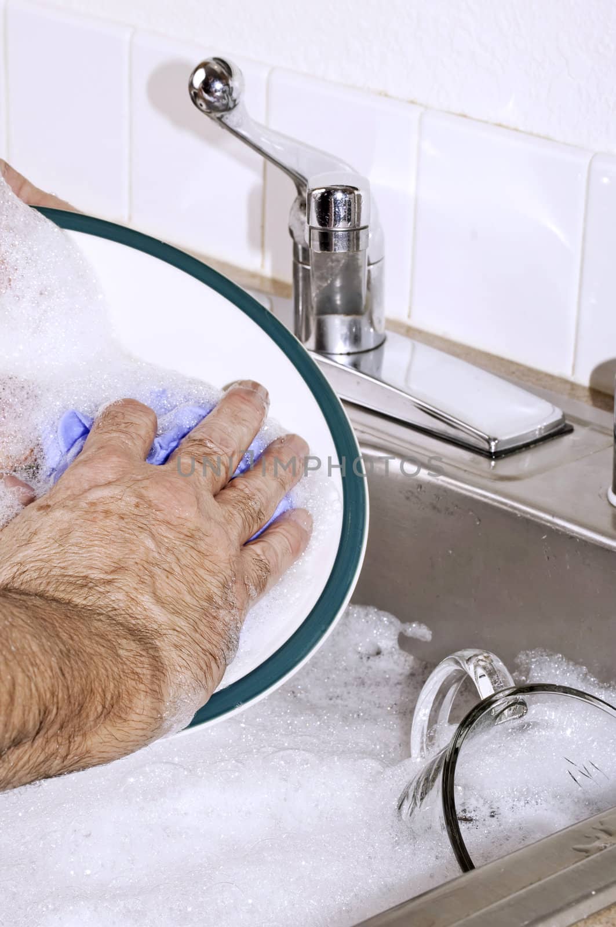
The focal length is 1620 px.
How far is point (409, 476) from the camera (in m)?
0.81
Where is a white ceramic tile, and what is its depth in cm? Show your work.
Position in the image: (498, 241)
Endpoints: (476, 123), (520, 361)
Apparent size = √((520 - 476)² + (361 - 123)²) = 242 px
Real size ≈ 13.0 cm
Depth = focal length · real size / apparent size = 1620 · 13.0 / 242 = 87.0 cm
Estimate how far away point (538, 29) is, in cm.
81.4
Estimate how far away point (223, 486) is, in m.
0.71
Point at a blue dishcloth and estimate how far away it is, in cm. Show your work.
Position in the image: (157, 453)
Endpoints: (44, 435), (258, 457)
Apparent size = √((258 - 44)² + (457 - 435)²) = 215 px
Real size ≈ 9.6 cm
Depth = focal length · real size / apparent size = 1620 · 9.6 / 215 = 72.3 cm
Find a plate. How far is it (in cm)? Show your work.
Position in the image: (225, 353)
Endpoints: (154, 238), (332, 628)
Apparent size = √((332 - 154)² + (628 - 238)²) = 429 px
Real size ≈ 20.0 cm
Depth = focal length · real size / apparent size = 1620 · 20.0 / 429 = 75.5 cm
